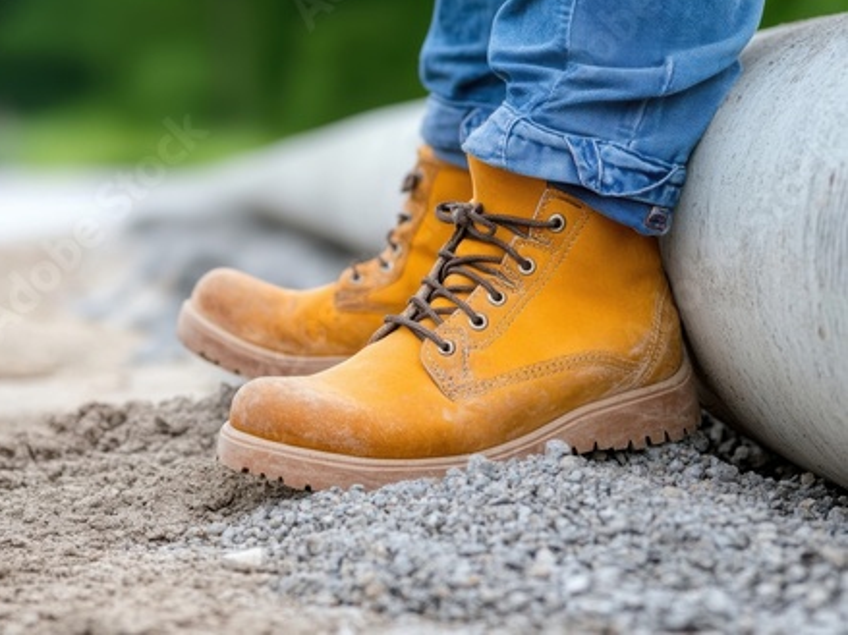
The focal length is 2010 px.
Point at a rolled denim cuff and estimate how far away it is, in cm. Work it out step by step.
Location: (584, 168)
Edges: (476, 130), (675, 203)
Apparent span = √((675 - 476)² + (203 - 130)²) = 212 px
Actual span ≈ 12.9 cm
Depth = focal length × actual span / apparent span = 2010 × 12.9 / 212 = 122.3 cm
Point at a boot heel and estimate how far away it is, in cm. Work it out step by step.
Location: (630, 417)
Edges: (530, 446), (696, 400)
Apparent span = √((696 - 530)² + (446 - 400)²) = 172 px
Actual span ≈ 10.8 cm
Depth = focal length × actual span / apparent span = 2010 × 10.8 / 172 = 126.2 cm
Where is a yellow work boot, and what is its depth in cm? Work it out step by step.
Location: (489, 354)
Edges: (223, 458), (667, 284)
Apparent span = √((667 - 223)² + (458 - 284)²) = 477 px
Actual span ≈ 29.6 cm
Depth = focal length × actual span / apparent span = 2010 × 29.6 / 477 = 124.7 cm
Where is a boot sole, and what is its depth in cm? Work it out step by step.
Location: (570, 427)
Edges: (223, 462), (698, 412)
Apparent span = √((698 - 223)² + (462 - 412)²) = 478 px
Actual span ≈ 29.6 cm
Depth = focal length × actual span / apparent span = 2010 × 29.6 / 478 = 124.5 cm
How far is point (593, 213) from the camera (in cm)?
125.2
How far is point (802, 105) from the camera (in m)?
1.201
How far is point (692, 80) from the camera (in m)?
1.228
